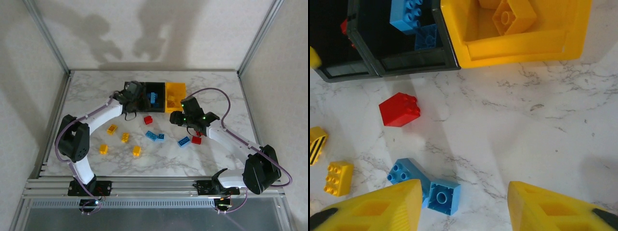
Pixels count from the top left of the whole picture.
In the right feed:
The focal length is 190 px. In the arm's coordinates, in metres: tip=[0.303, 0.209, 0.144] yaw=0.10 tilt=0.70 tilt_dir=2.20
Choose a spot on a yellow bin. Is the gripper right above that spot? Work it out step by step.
Yellow bin: at (512, 45)
Going straight down, the gripper lands at: (511, 166)
Offset right in the image ≈ 0.013 m
Offset up in the image ≈ 0.119 m
Image right, in the arm's axes = (cos(yaw), sin(yaw)) = (cos(0.10), sin(0.10)) = (0.995, 0.100)
Image up, in the arm's axes = (-sin(yaw), cos(yaw)) = (-0.100, 0.995)
Move = offset right * image right + offset up * image up = 0.013 * (0.995, 0.100) + 0.119 * (-0.100, 0.995) = (0.001, 0.120) m
New position = tip + move = (0.303, 0.209) + (0.001, 0.120) = (0.304, 0.329) m
Length of the move = sqrt(0.001^2 + 0.120^2) = 0.120 m
Lined up (within 0.02 m)? 0.120 >= 0.02, so no
